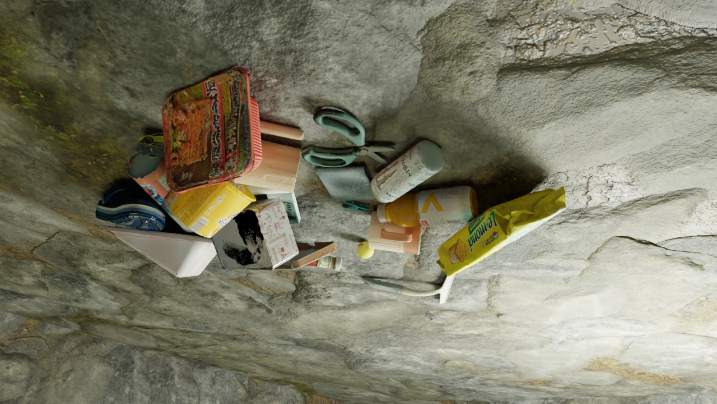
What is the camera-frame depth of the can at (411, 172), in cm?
89.2
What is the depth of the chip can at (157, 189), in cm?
104.2
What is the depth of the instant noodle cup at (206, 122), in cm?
79.2
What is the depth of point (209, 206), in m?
0.875
